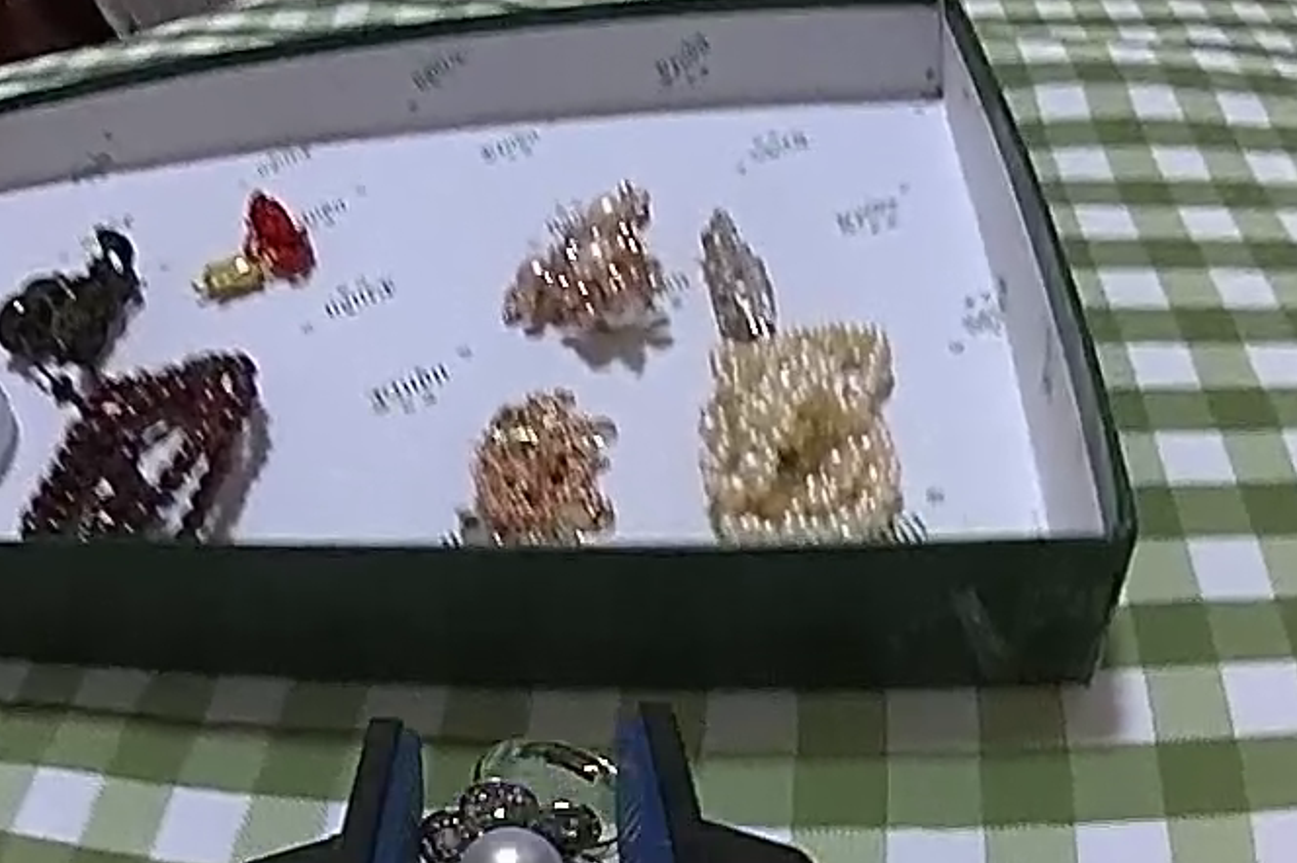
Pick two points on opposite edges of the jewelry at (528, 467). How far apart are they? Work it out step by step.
Physical span ≈ 2.5 cm
Endpoints: (473, 467), (604, 467)
Span in pixels = 604 - 473 = 131 px
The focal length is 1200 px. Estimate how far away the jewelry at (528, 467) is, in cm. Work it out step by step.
Depth = focal length × physical span / span in pixels = 1200 × 2.5 / 131 = 22.9 cm
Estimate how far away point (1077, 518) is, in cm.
17.5
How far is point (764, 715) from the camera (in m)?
0.179
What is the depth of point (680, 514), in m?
0.213
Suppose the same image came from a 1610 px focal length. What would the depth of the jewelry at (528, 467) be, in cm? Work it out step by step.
Depth = focal length × physical span / span in pixels = 1610 × 2.5 / 131 = 30.7 cm
